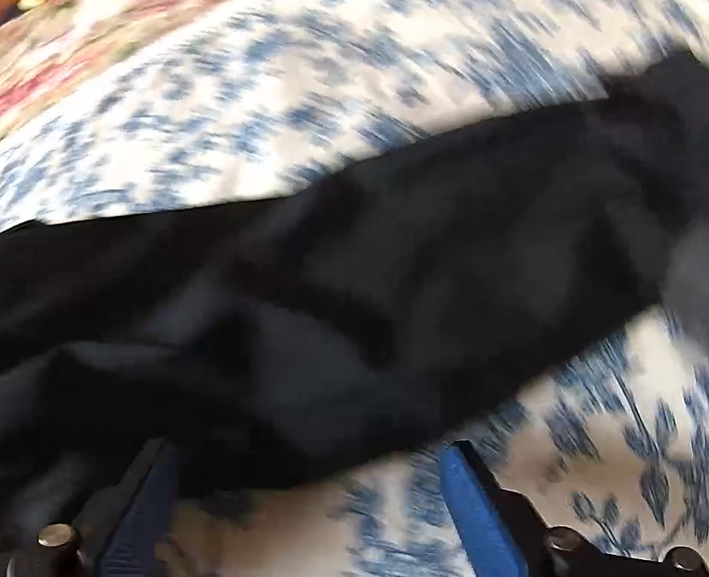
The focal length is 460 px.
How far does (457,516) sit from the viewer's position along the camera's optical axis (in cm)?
10.0

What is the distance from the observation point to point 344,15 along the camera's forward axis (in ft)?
1.088

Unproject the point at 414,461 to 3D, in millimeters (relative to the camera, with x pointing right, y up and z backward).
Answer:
(20, -54, -135)

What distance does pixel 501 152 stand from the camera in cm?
17.6

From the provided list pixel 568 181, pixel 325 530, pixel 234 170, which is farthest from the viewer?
pixel 234 170

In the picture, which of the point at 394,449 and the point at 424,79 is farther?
the point at 424,79

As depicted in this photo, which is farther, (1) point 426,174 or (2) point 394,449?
(1) point 426,174

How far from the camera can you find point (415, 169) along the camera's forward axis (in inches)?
7.09

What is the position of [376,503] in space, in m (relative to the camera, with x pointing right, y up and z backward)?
(0.008, -0.066, -0.129)

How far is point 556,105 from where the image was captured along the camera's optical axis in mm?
192

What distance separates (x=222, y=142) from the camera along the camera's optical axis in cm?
25.9

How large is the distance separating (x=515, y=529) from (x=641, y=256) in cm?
10.4

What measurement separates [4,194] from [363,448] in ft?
1.301

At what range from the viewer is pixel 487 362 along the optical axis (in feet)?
0.452

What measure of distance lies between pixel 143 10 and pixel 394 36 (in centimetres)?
61.7

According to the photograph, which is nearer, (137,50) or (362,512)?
(362,512)

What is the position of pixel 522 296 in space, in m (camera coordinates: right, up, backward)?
(0.054, -0.002, -0.140)

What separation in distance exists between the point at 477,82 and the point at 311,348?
0.609 feet

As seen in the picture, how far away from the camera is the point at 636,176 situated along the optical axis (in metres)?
0.150

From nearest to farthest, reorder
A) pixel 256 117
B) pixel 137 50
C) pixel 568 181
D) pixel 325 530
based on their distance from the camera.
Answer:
pixel 325 530
pixel 568 181
pixel 256 117
pixel 137 50

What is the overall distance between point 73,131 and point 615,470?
45.5 cm

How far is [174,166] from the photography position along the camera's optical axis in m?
0.259

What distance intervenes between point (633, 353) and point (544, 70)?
0.170 meters
